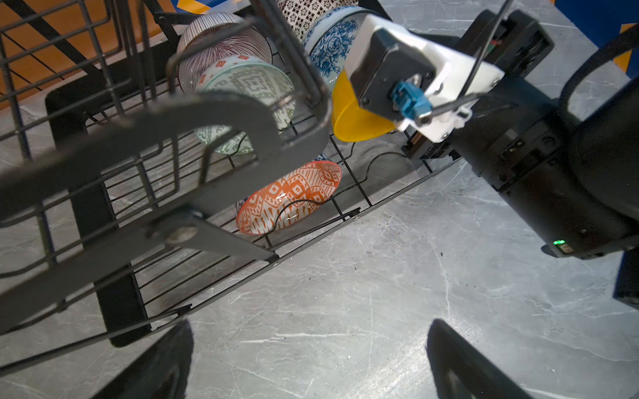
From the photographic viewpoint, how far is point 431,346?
0.10 metres

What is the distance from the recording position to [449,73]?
0.14 m

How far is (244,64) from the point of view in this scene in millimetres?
220

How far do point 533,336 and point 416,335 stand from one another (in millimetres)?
136

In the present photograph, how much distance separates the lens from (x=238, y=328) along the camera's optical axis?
11.04 inches

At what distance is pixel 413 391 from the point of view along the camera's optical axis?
27.2 cm

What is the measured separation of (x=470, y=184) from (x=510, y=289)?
12.8 cm

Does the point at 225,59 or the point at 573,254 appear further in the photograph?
the point at 225,59

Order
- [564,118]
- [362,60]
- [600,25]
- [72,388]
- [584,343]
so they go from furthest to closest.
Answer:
[600,25], [584,343], [72,388], [564,118], [362,60]

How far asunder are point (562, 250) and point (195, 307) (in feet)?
1.08

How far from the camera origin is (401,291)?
297mm

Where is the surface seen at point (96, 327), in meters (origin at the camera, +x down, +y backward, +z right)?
(0.138, -0.274, -0.258)

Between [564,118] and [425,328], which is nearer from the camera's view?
[564,118]

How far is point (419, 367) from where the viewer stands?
0.912 feet

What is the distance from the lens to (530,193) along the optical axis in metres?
0.15

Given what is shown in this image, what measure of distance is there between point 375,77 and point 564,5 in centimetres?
59.9

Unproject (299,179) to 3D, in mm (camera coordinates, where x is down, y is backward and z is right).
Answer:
(-23, -295, -25)

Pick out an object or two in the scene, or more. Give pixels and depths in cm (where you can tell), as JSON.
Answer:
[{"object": "pink striped bowl", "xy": [227, 49], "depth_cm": 23.2}, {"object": "green patterned bowl", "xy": [251, 85]}, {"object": "black wire dish rack", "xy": [86, 107]}, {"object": "orange bowl", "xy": [292, 197], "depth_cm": 30.1}]
